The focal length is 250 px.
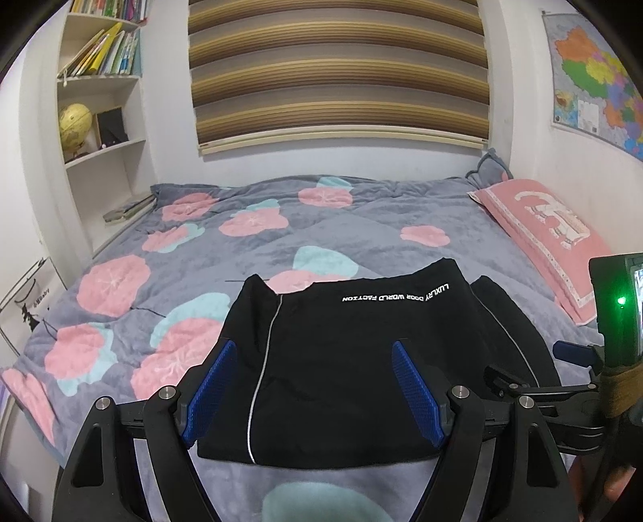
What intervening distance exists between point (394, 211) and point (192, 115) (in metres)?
0.97

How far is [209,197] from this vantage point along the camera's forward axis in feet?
3.35

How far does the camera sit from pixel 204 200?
3.295 ft

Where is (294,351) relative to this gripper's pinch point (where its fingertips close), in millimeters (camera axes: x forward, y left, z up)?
(179, 29, -66)

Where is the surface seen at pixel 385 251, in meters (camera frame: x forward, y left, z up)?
(0.620, -0.176, 0.056)

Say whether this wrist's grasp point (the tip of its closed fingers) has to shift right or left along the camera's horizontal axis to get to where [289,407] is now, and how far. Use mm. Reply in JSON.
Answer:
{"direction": "left", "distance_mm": 31}

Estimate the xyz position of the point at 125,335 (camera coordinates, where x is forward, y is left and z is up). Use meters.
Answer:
(0.403, 0.412, -0.134)

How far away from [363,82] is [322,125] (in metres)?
0.26

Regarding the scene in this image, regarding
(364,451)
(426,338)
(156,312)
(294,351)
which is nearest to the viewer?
(364,451)

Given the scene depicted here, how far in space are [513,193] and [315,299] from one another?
34.25 inches

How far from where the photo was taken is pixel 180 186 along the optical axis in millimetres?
1037

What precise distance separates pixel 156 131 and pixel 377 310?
1266mm

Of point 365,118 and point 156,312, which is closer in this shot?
point 156,312

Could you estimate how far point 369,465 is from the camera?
0.724 ft

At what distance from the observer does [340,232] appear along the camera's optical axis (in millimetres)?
721

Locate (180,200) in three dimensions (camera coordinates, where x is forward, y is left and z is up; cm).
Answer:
(101.2, 64.4, 34.2)

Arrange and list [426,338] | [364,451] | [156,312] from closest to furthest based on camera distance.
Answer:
[364,451] → [426,338] → [156,312]

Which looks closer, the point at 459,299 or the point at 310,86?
the point at 459,299

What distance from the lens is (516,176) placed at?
0.79 meters

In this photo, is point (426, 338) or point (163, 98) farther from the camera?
point (163, 98)

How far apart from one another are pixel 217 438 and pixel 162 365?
7.98 inches

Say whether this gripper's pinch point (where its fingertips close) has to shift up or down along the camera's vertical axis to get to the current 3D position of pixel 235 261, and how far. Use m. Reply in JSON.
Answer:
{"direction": "up", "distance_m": 0.065}

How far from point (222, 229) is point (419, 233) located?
626mm

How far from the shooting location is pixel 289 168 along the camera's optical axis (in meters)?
1.03

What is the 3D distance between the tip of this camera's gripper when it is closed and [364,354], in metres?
0.17

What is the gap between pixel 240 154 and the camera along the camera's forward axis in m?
0.98

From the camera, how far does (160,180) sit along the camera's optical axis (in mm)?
1031
